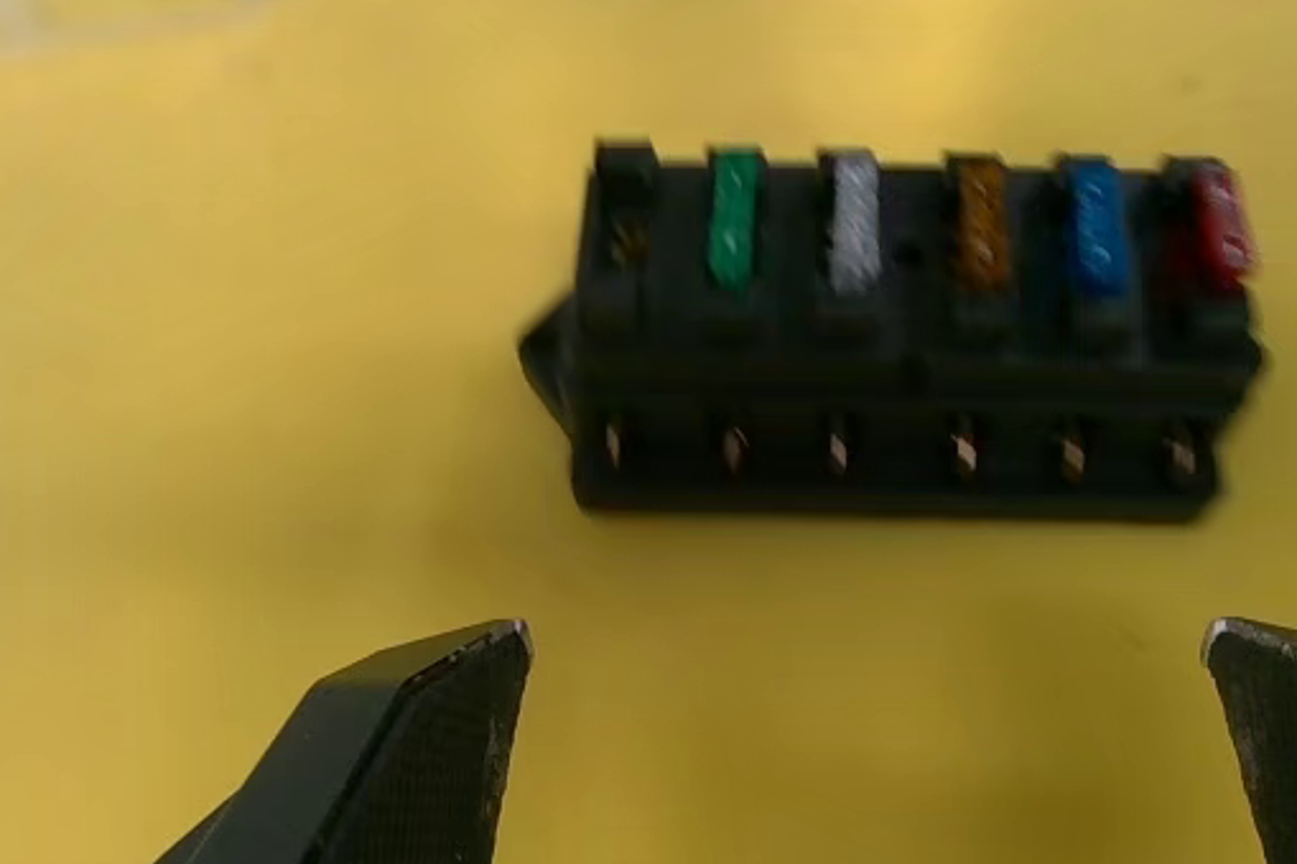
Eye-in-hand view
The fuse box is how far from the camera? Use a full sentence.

The fuse box sits 127 mm from the camera.

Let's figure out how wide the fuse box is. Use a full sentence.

From the image, the width of the fuse box is estimated at 48 mm.

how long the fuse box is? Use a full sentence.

Lengthwise, the fuse box comes in at around 101 mm.

